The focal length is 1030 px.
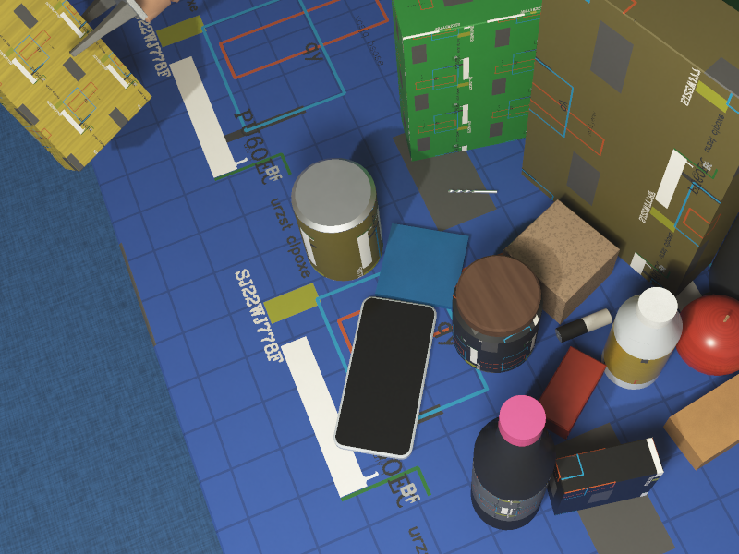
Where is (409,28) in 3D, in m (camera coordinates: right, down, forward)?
(0.033, -0.205, 0.850)

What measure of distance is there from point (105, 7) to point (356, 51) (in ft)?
0.860

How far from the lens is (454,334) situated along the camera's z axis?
91.5 cm

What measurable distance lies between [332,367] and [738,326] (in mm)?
354

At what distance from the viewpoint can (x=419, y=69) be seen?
889 millimetres

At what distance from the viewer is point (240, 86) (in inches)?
42.41

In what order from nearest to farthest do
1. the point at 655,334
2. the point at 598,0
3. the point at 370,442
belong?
the point at 598,0
the point at 655,334
the point at 370,442

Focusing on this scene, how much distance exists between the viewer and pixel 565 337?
925 mm

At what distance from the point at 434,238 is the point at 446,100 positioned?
13.2 centimetres

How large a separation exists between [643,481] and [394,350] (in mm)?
247

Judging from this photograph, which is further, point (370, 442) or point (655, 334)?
point (370, 442)

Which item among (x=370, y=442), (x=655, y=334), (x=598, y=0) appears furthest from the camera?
(x=370, y=442)

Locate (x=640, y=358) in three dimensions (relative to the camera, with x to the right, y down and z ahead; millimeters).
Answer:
(221, 67, 842)

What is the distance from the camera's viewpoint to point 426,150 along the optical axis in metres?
1.010

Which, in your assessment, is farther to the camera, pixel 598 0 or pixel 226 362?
pixel 226 362

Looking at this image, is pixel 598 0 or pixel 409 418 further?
pixel 409 418

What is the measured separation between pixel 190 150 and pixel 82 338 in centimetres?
83.7

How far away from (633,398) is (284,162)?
0.408 m

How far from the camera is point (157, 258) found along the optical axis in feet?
3.283

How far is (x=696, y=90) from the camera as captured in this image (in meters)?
0.701

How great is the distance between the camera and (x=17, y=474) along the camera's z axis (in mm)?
1696

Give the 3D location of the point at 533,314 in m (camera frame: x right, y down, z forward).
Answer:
(0.134, 0.031, 0.842)

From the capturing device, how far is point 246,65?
1088mm
